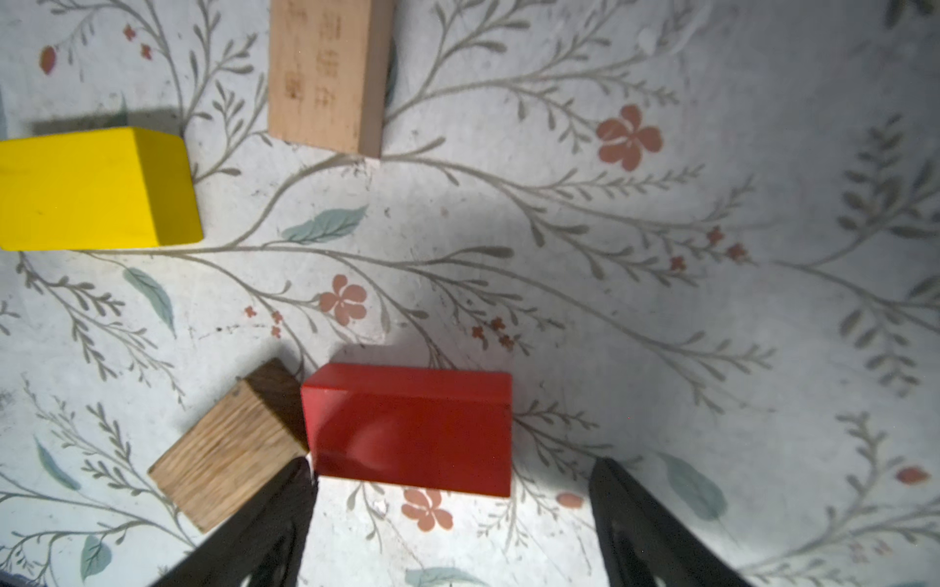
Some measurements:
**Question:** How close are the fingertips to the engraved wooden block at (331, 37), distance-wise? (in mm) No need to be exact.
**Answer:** approximately 109 millimetres

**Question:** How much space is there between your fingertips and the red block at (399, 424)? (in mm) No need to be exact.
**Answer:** approximately 23 millimetres

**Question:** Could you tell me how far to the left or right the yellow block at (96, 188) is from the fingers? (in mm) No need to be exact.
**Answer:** left 101 millimetres

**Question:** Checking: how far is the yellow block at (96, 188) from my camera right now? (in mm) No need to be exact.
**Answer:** approximately 91 millimetres

